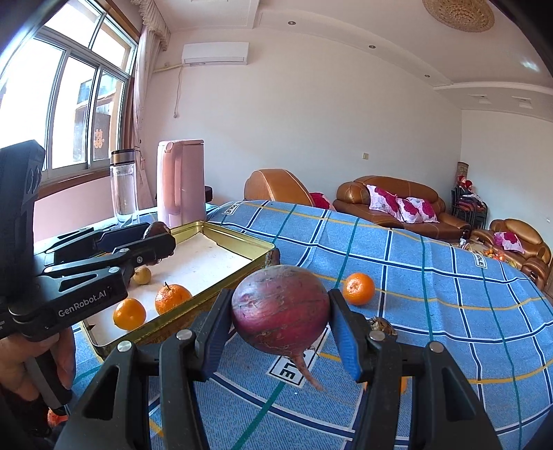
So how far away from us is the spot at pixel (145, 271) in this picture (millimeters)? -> 267 millimeters
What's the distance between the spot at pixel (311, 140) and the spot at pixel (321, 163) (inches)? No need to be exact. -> 13 inches
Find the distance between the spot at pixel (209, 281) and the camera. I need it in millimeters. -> 302 millimeters
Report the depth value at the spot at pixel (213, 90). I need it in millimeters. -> 1987 millimeters
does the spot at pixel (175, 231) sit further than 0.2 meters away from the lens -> yes
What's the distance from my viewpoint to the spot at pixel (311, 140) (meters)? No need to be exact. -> 2.46 meters
